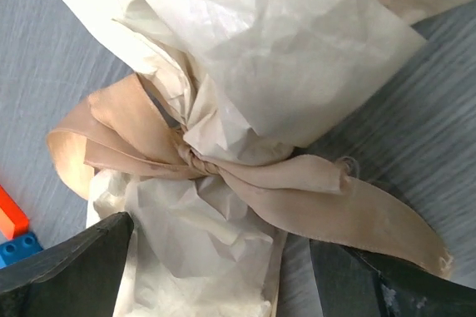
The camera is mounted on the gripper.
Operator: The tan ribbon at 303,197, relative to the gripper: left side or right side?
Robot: Right
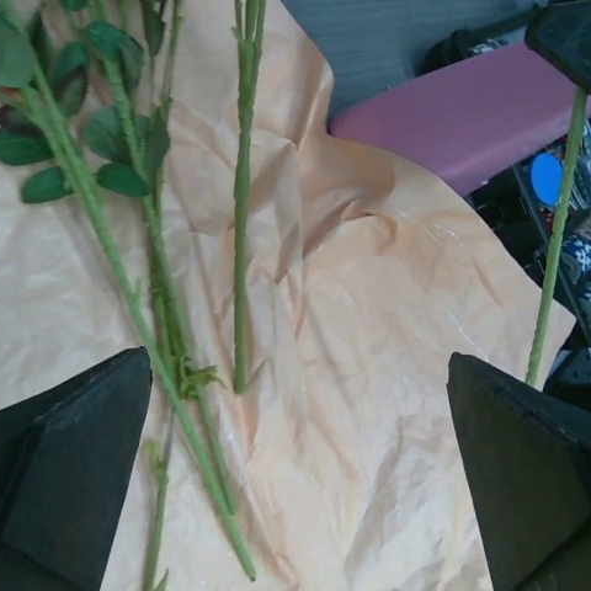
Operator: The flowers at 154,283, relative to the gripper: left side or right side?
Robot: Left
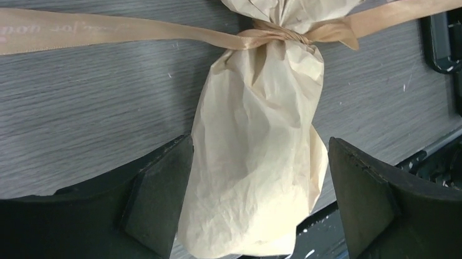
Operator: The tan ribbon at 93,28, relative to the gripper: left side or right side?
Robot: Left
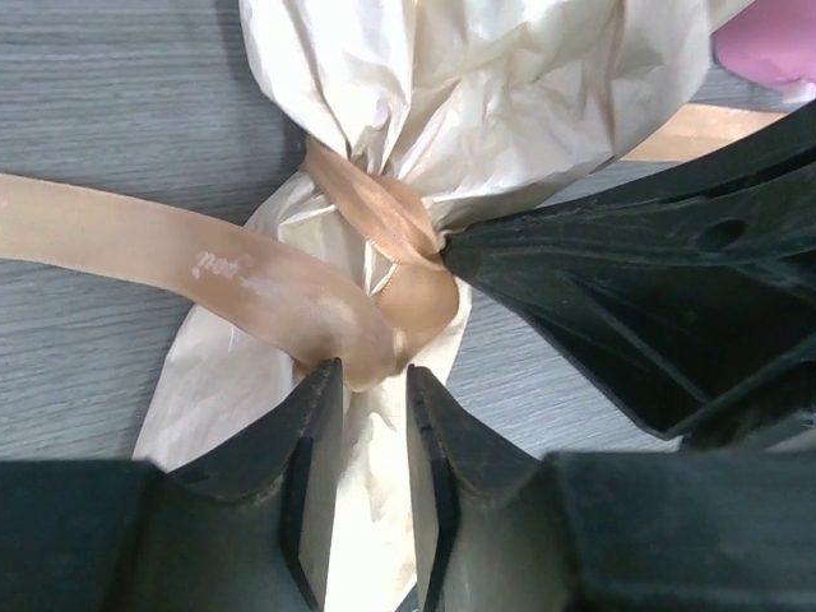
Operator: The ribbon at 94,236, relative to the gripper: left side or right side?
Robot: Left
